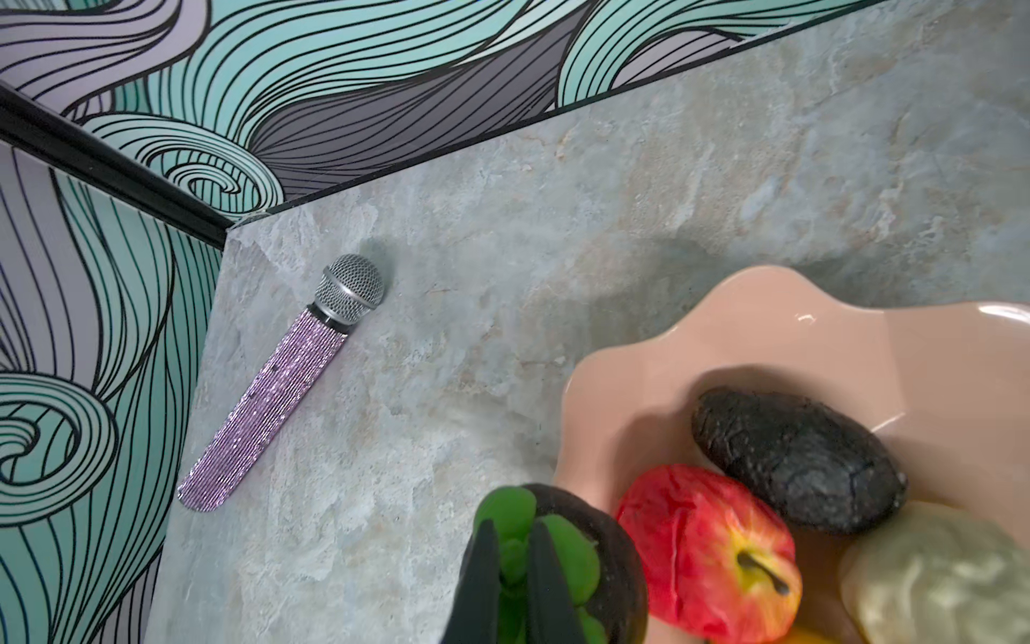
The dark purple fruit at (813, 463) is roughly 0.05 m across.
Along the camera's viewing axis, the green fruit at (577, 555) is 0.10 m out.
Of the dark purple fruit at (813, 463) and the glittery microphone at (348, 293), the one in front from the camera's view is the dark purple fruit.
